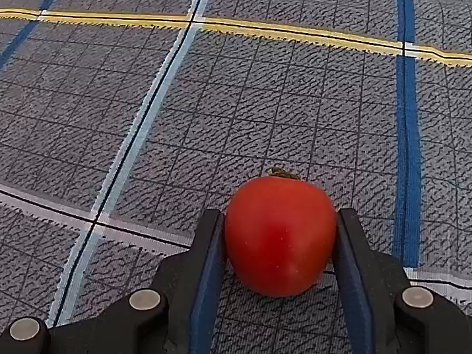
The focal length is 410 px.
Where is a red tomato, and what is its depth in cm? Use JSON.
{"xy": [280, 238], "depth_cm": 10.1}
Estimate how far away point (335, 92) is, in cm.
16.8
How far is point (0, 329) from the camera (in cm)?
10.3
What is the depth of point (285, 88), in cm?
16.9
